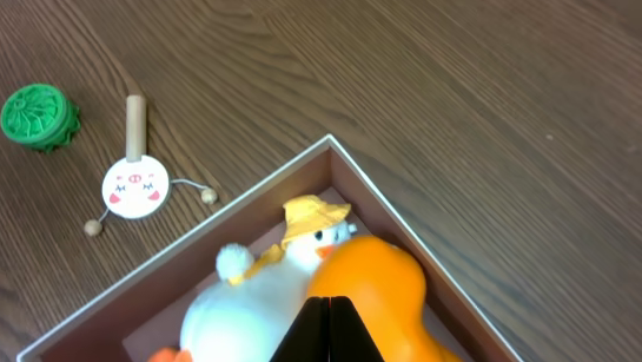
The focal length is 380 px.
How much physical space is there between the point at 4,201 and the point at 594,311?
0.454 meters

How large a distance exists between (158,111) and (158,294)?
16.1 centimetres

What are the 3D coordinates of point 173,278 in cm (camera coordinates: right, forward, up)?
(-9.1, 23.5, -6.0)

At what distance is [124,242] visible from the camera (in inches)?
11.48

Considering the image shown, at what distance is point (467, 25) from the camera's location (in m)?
0.344

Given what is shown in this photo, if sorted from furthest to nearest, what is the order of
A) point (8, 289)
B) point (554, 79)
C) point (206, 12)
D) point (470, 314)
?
point (206, 12), point (554, 79), point (8, 289), point (470, 314)

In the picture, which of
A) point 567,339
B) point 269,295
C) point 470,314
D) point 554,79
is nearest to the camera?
point 470,314

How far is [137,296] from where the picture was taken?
21.9cm

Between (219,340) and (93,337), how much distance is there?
0.084m

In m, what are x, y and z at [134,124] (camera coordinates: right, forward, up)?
(-0.150, 0.307, 0.046)

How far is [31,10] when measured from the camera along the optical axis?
0.366 meters

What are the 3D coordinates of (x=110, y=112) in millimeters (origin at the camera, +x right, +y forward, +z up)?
(-181, 327, 59)

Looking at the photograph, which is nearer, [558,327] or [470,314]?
[470,314]

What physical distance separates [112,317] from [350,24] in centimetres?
29.7

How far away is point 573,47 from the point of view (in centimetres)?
33.3

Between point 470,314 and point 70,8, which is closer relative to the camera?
point 470,314

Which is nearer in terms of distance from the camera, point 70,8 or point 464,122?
point 464,122

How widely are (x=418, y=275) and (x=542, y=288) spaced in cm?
12.6

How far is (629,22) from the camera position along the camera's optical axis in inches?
13.29

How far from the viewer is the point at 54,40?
353 millimetres

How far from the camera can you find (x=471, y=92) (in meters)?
0.323

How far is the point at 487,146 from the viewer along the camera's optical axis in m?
0.307

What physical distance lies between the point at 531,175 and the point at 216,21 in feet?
1.002
